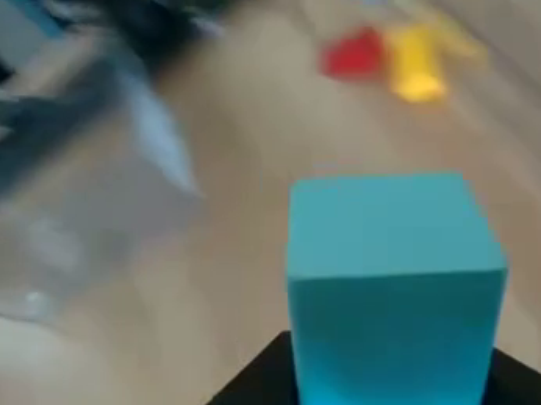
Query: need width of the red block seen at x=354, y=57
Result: Looks like 40 millimetres.
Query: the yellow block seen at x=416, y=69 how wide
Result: Just about 37 millimetres.
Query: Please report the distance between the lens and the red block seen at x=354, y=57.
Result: Roughly 426 millimetres.
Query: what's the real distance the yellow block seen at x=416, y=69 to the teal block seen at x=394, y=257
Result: They're about 356 millimetres apart.
